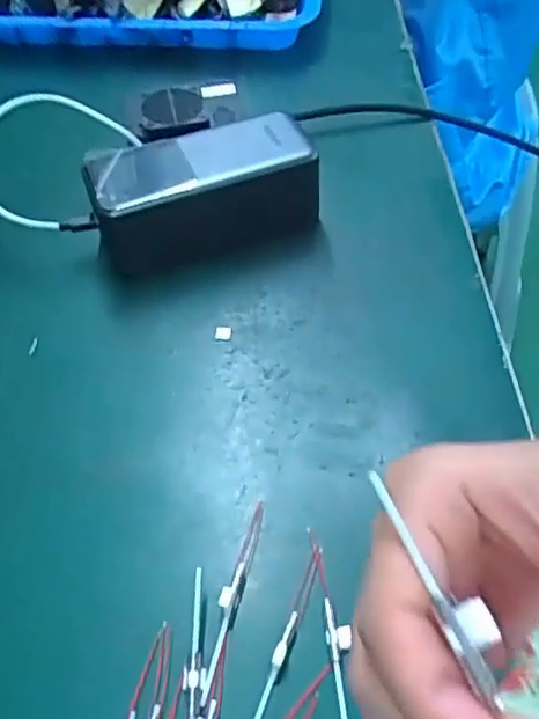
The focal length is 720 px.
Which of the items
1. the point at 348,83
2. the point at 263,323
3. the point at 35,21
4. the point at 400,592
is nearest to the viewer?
the point at 400,592

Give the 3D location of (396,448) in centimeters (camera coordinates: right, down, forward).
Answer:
(6.3, 4.4, 35.0)

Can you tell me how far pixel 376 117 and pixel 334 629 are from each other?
36.0 cm

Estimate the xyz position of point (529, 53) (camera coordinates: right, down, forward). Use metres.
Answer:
(0.315, -0.369, 0.877)

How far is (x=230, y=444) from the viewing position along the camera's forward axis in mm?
355

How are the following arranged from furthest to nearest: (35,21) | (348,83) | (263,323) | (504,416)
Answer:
(35,21)
(348,83)
(263,323)
(504,416)

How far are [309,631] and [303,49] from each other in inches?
17.03

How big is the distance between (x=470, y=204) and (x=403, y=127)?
413mm

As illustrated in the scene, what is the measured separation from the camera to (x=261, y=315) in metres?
0.409

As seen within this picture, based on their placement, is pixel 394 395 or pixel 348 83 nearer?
pixel 394 395

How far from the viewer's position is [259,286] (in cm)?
42.3

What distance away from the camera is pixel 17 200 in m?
0.442

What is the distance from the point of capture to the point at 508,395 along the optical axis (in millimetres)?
367

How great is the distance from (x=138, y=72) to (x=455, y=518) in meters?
0.515

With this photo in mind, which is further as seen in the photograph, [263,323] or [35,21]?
[35,21]

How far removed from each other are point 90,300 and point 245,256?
0.095 meters

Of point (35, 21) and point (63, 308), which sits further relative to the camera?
point (35, 21)

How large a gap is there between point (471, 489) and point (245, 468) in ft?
0.622

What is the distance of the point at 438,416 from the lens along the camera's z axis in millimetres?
361

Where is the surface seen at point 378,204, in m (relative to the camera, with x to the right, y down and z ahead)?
(0.072, -0.101, 0.472)

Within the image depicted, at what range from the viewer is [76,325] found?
0.411 metres

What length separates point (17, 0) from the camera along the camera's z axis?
58.1 centimetres

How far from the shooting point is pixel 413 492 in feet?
0.560
